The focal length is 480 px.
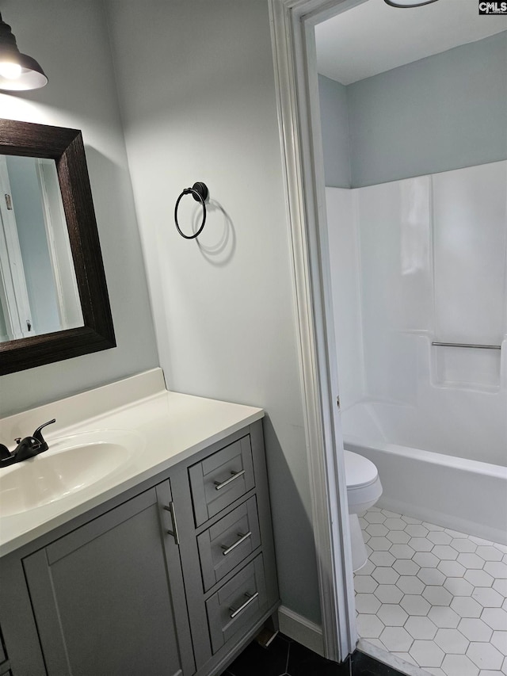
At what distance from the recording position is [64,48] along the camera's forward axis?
1.66 meters

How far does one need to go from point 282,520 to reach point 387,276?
1842 millimetres

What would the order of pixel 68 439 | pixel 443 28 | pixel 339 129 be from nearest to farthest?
1. pixel 68 439
2. pixel 443 28
3. pixel 339 129

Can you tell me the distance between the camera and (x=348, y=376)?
3.14 m

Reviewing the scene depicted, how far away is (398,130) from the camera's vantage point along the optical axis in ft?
9.28

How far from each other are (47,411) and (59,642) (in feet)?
2.41

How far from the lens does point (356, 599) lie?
1.96 metres

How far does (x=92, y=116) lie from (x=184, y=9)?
0.49 metres

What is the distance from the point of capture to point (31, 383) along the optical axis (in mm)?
1630

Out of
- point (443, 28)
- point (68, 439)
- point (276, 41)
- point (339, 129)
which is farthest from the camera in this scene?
point (339, 129)

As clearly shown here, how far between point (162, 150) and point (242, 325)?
2.30 feet

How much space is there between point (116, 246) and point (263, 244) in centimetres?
64

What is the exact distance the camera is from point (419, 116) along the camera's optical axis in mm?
2746

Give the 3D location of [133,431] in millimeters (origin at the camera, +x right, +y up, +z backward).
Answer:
(-401, -312, -1602)

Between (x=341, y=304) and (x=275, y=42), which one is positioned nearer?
(x=275, y=42)

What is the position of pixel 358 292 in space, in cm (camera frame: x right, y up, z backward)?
(70, 31, -318)

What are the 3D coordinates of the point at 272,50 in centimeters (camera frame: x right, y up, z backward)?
(6, 82, -136)

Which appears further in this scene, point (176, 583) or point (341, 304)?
point (341, 304)

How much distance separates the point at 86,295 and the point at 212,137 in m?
0.71

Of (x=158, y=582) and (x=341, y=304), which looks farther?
(x=341, y=304)

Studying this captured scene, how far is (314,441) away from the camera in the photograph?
154cm

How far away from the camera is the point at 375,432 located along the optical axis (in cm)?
318

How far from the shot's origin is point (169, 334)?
75.9 inches
